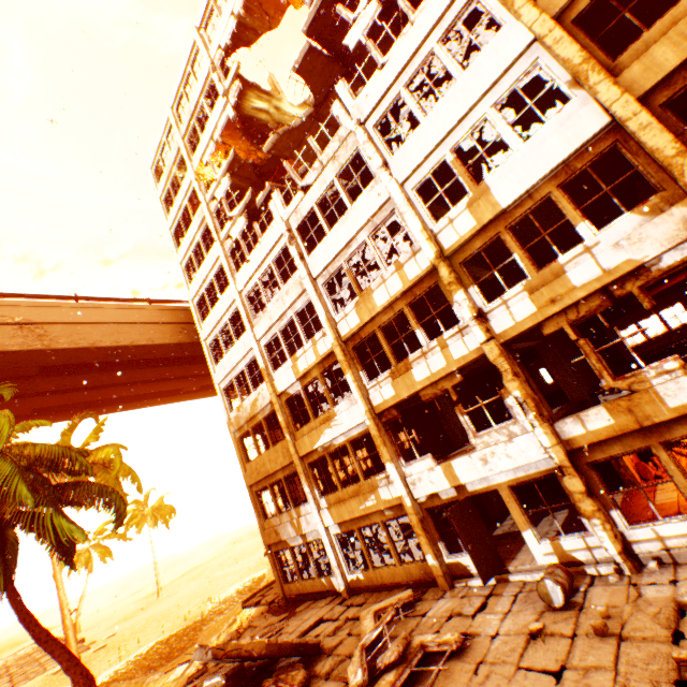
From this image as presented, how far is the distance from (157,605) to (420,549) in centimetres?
3573

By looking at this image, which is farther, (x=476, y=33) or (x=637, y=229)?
(x=476, y=33)

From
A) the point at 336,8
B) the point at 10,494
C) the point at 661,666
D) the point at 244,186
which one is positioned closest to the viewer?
the point at 661,666

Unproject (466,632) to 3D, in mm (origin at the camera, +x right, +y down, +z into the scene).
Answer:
(2830, 6662, 7910)

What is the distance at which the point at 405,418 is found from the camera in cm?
2628

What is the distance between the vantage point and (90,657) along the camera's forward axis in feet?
77.2

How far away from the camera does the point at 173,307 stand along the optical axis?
79.9 feet

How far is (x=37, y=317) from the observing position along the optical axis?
1872cm

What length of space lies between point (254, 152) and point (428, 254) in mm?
16973

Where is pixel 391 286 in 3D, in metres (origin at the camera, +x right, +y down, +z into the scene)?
(1.61, -1.93, 11.56)

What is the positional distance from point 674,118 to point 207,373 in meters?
30.4

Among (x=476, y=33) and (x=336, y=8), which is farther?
(x=336, y=8)

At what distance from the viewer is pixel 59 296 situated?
2011 cm

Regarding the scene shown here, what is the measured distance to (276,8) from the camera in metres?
18.2

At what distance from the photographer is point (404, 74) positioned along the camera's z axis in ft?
36.1

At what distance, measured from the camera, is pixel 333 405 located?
550 inches

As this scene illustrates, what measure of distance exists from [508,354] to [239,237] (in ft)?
47.8

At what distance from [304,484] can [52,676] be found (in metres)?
24.0

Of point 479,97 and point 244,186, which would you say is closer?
point 479,97

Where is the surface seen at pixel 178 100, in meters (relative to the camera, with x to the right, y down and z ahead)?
(-10.72, -15.82, 22.34)

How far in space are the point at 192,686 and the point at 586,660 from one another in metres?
10.9

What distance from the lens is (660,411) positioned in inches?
281

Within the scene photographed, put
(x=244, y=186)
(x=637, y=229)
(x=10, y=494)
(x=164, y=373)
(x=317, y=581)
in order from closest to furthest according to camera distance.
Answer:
(x=637, y=229), (x=10, y=494), (x=317, y=581), (x=244, y=186), (x=164, y=373)
